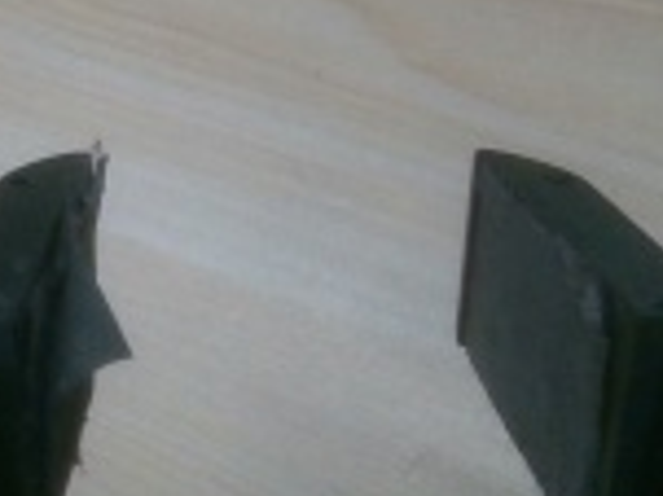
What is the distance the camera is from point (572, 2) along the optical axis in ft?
0.606

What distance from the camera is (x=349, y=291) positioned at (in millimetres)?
168

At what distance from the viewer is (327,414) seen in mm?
160

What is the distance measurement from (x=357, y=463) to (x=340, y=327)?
0.075ft

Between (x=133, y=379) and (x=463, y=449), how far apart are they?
0.056 m

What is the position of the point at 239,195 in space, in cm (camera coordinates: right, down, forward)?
(-1.8, -1.0, 17.9)

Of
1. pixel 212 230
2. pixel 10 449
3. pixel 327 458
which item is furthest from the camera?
pixel 212 230

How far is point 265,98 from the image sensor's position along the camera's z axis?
0.188 m

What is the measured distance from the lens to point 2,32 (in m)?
0.206

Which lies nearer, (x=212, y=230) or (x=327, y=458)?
(x=327, y=458)

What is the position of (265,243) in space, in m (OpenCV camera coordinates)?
(-0.012, -0.001, 0.174)

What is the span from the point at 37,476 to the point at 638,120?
0.130m

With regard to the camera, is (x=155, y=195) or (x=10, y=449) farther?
(x=155, y=195)

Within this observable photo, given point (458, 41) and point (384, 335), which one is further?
point (458, 41)

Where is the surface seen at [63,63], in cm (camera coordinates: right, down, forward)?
(-5.8, -4.0, 20.0)

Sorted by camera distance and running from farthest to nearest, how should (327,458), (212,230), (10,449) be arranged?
(212,230)
(327,458)
(10,449)

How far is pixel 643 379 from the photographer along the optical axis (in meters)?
0.076

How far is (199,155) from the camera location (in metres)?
0.184

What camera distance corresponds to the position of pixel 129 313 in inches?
6.79

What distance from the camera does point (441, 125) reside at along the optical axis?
179 mm

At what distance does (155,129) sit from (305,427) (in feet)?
0.222

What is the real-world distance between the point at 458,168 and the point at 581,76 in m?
0.028

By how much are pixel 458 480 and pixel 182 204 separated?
0.070 metres
